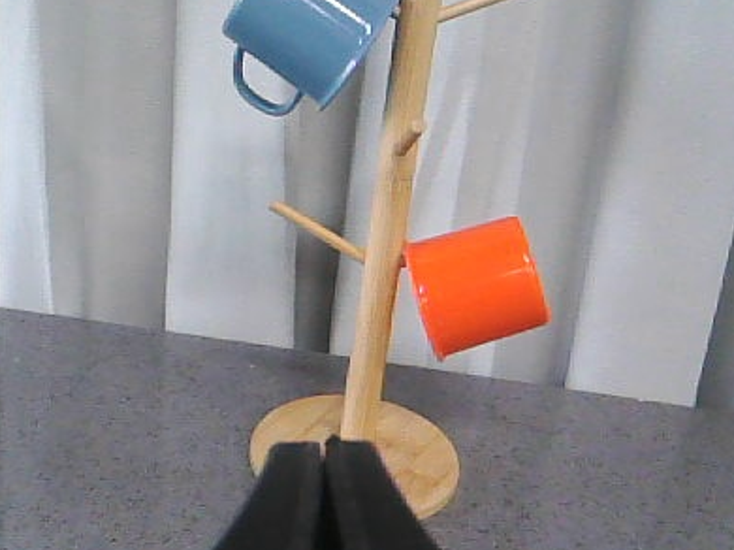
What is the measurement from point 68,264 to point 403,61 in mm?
359

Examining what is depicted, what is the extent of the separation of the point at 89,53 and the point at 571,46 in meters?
0.338

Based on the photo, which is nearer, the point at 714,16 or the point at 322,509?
the point at 322,509

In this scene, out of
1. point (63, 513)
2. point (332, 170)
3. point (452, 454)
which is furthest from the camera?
point (332, 170)

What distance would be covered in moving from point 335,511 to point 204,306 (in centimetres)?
64.0

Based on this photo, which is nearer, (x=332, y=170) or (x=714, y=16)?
(x=714, y=16)

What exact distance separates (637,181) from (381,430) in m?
0.244

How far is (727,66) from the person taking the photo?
607 mm

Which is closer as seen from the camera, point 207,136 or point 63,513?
point 63,513

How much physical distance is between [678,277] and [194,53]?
37.5 cm

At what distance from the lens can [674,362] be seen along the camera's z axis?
69.4 centimetres

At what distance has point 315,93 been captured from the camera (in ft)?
1.572

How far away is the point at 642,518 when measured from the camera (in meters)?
0.570

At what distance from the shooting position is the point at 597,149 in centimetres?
65.8

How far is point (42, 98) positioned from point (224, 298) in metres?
0.198

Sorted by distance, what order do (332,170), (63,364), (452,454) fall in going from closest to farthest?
(452,454), (63,364), (332,170)

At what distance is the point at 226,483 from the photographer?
547mm

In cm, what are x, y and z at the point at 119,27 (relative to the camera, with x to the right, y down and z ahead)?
(-17.9, -17.9, 66.5)

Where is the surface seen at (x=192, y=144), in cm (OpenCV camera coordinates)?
(-12.8, -9.6, 67.6)

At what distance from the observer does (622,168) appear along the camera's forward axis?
0.644 metres

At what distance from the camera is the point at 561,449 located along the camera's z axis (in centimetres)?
63.1

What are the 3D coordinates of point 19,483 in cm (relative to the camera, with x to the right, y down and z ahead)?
(-19.8, 11.9, 52.0)

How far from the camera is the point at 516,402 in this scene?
26.78 inches
